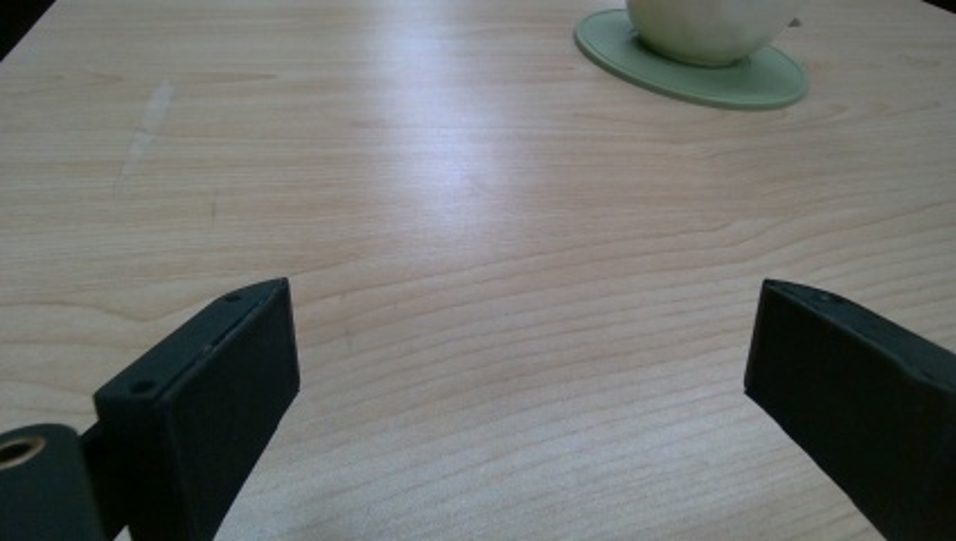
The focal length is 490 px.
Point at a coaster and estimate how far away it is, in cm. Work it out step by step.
Pixel: (760, 84)
Endpoints: (576, 36), (804, 92)
Apparent size = sqrt((804 - 576)**2 + (92 - 36)**2) = 235 px
Actual size ~ 15.0 cm
Distance from the camera = focal length * actual size / apparent size = 490 * 15.0 / 235 = 31.3 cm
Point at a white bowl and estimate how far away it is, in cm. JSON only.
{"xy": [704, 32], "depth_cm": 29.1}
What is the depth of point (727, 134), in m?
0.267
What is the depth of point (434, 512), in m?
0.116
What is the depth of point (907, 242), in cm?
21.4
